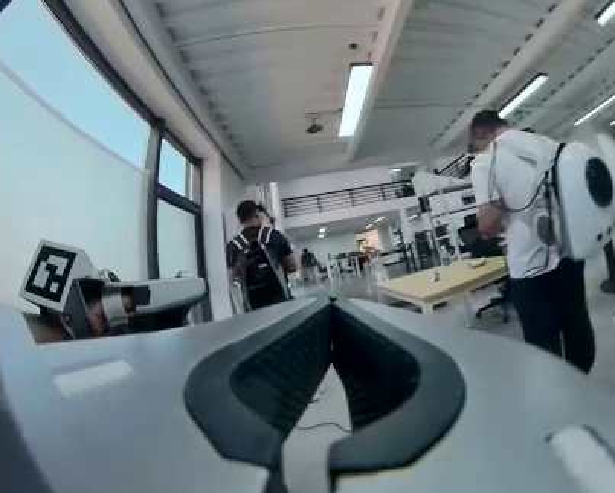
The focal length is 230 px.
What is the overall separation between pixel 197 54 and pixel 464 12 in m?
2.392

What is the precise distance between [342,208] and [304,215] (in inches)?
27.25

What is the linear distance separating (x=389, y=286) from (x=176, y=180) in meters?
2.356

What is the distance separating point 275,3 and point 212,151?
6.142 ft

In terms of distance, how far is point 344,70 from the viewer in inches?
71.02

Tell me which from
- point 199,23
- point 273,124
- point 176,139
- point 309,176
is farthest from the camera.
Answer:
point 309,176

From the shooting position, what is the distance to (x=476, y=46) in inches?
54.26

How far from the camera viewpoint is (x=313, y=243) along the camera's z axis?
416.5cm

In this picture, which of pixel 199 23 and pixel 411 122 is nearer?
pixel 199 23

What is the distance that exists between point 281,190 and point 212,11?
10.236 feet

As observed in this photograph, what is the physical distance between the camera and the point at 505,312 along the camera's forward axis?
1915mm

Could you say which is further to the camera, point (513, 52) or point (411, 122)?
point (411, 122)

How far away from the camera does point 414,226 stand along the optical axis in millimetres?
3842

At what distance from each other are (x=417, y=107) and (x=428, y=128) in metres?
0.777

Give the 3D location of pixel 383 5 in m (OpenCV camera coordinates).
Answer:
(0.544, -1.784, 1.058)

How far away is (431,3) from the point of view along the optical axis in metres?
0.992

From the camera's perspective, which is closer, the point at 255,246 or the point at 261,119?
the point at 255,246

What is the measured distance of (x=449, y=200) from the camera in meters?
3.346

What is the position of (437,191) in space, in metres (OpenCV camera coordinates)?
(2.123, -0.822, 3.334)

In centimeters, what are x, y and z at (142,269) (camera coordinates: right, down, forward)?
(-127.6, 23.4, 167.5)

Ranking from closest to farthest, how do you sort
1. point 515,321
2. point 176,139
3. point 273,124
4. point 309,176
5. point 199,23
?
1. point 199,23
2. point 515,321
3. point 176,139
4. point 273,124
5. point 309,176

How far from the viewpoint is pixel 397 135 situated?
3235 millimetres

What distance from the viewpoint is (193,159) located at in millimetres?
2579
